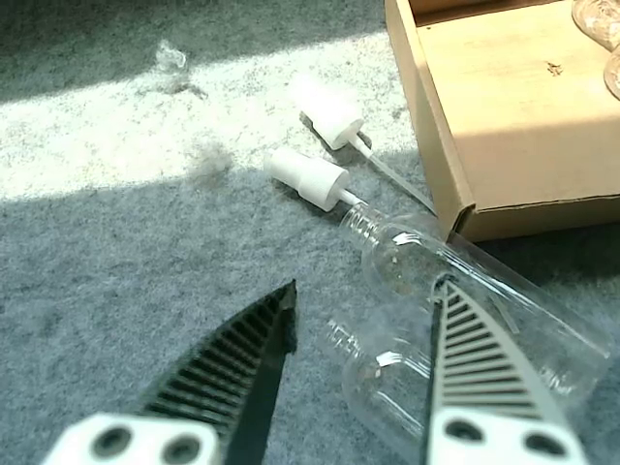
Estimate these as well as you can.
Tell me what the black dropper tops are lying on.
The dropper tops are white, not black, and they are lying on a grey, fabric-like surface.

0.26 m: is the box-side bottle seen at [484, 276] farther than that from the camera? Reply YES or NO.
NO

Which of these is closer to the viewer: the surface at [326, 271] or the surface at [352, 95]?
That's the surface at [326, 271].

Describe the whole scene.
Two clear bottles and two white dropper tops lie on a grey, fabric-like surface, beside an open cardboard box with clear rounded items in it. A gripper with black ridged fingers reaches in from the bottom, and a band of bright sunlight crosses the upper part of the scene.

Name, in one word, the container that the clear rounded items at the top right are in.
Box

How much farther from the camera is the surface at [470, 103] than the surface at [508, 387]?
About 0.151 m.

